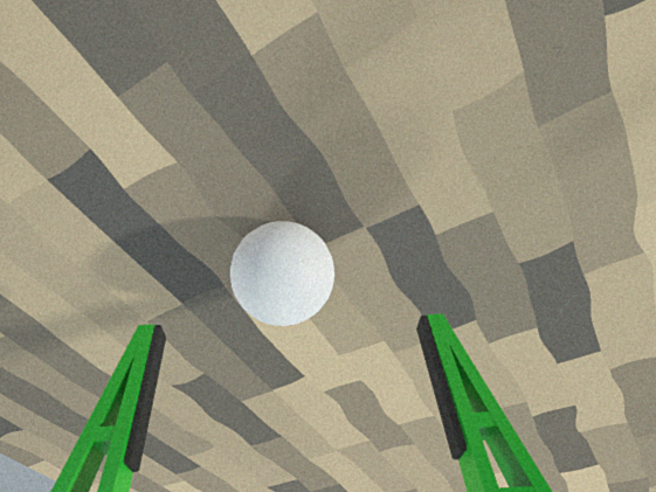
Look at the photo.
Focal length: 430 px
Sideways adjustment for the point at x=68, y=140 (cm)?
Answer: 6.1cm to the left
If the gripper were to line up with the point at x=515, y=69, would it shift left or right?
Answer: Right
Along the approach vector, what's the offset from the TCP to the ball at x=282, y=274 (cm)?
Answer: 0.6cm
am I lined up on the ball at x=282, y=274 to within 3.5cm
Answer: Yes
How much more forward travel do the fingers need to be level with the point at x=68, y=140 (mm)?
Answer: 39mm
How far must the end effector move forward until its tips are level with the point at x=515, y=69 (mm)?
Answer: 35mm
